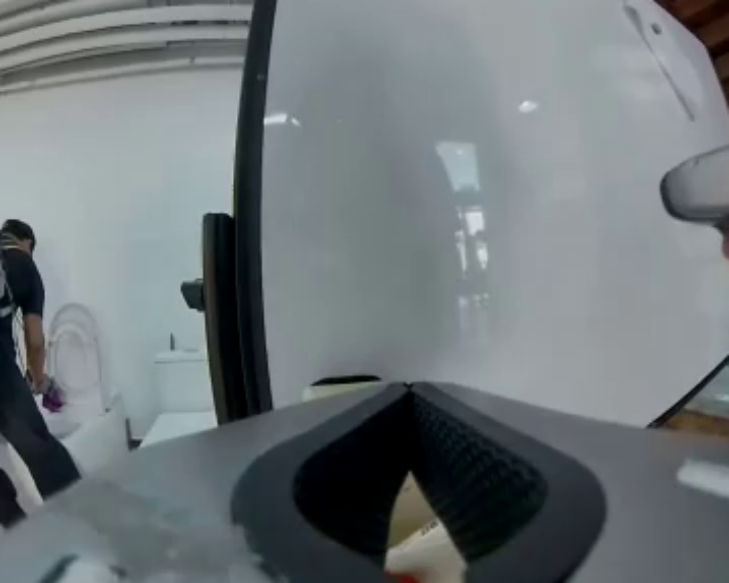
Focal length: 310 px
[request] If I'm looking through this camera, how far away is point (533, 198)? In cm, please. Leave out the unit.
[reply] 26.7
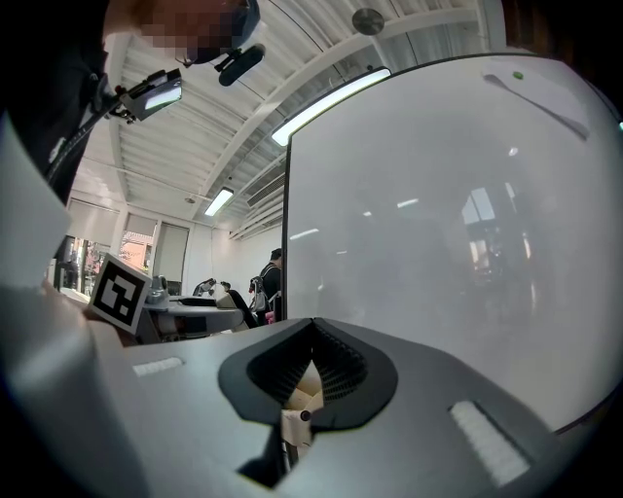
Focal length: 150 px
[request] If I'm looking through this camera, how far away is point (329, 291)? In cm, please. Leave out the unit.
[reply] 27.3
